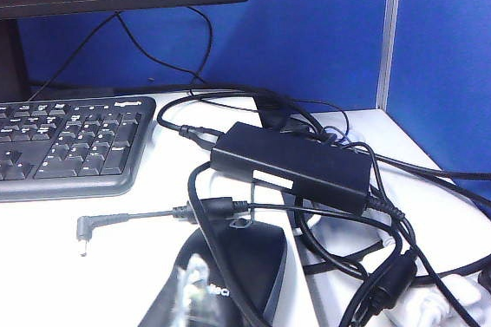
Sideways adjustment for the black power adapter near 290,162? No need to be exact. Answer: right by 6 centimetres
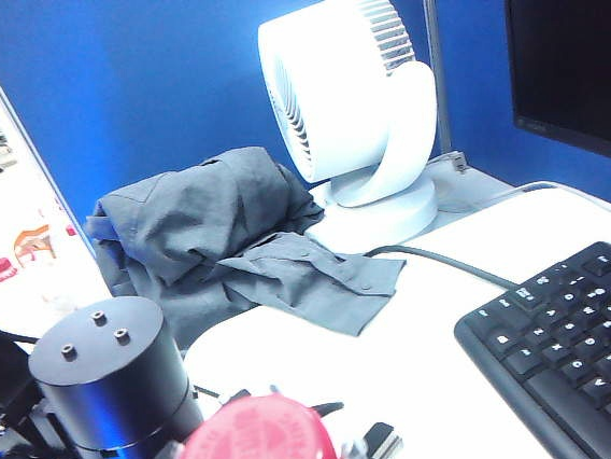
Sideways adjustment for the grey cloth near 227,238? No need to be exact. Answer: left by 9 centimetres
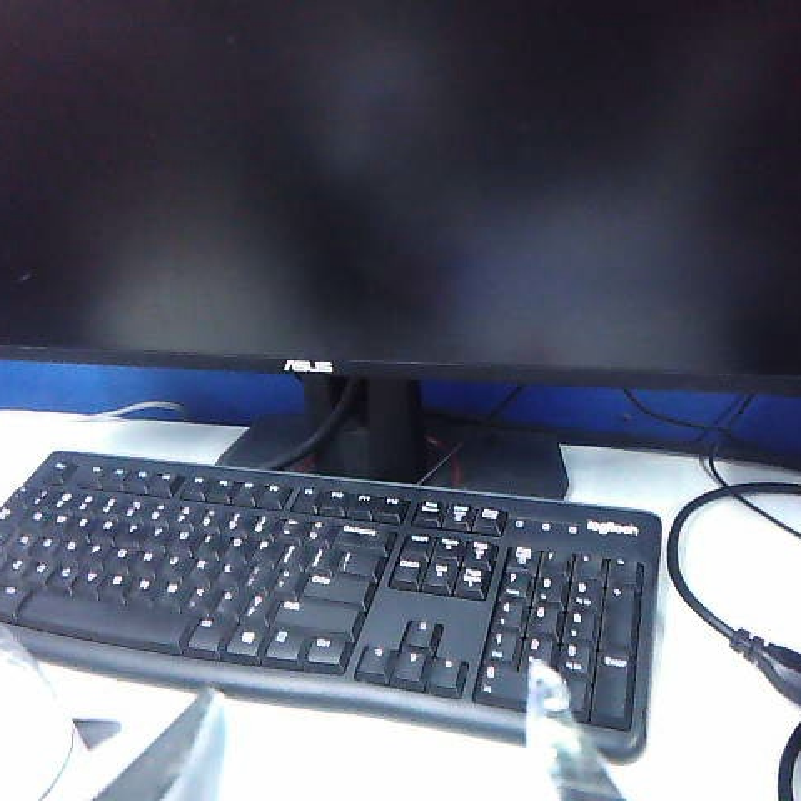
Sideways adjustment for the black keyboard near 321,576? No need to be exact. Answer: left by 7 centimetres
